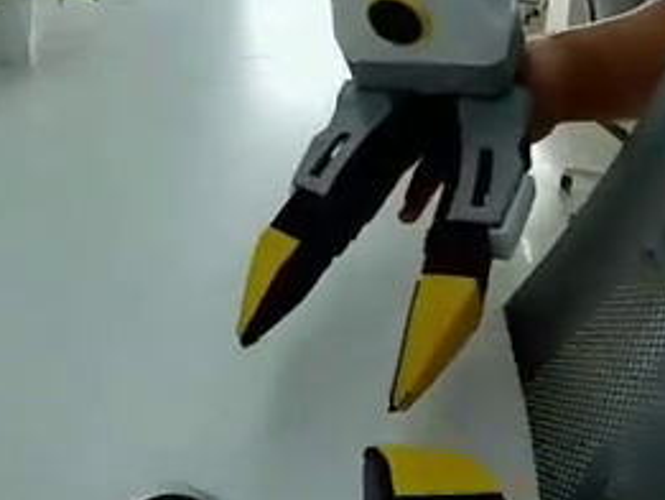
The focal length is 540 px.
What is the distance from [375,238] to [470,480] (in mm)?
265

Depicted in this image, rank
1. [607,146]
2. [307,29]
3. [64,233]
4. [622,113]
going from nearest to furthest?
[622,113] < [64,233] < [307,29] < [607,146]

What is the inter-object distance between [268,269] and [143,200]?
0.190 m

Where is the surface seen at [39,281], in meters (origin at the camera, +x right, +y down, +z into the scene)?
(-0.169, 0.021, 0.281)

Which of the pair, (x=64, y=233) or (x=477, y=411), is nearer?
(x=477, y=411)

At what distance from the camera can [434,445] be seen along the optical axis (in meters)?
0.231

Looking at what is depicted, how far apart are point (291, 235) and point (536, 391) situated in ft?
0.552

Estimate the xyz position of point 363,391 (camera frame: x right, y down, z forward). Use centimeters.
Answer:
(1.7, 6.6, 25.2)

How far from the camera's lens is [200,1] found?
1.089m

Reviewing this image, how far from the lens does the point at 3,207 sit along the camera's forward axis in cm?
34.0

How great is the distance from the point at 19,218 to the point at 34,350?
14.0 centimetres

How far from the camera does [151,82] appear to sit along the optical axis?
58.4 centimetres

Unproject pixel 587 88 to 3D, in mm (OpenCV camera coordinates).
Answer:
(151, -85, 275)

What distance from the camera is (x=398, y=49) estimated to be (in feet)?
0.681

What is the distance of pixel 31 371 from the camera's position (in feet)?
0.747

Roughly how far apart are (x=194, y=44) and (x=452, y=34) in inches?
25.24

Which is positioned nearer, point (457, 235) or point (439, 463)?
point (439, 463)

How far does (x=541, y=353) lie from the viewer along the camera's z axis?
0.946 feet

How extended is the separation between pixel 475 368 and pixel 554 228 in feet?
5.773

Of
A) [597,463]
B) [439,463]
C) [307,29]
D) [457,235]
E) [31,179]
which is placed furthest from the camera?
[307,29]

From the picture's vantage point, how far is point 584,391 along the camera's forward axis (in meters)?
0.249

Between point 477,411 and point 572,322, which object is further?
point 572,322

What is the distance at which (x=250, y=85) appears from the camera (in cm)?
60.0
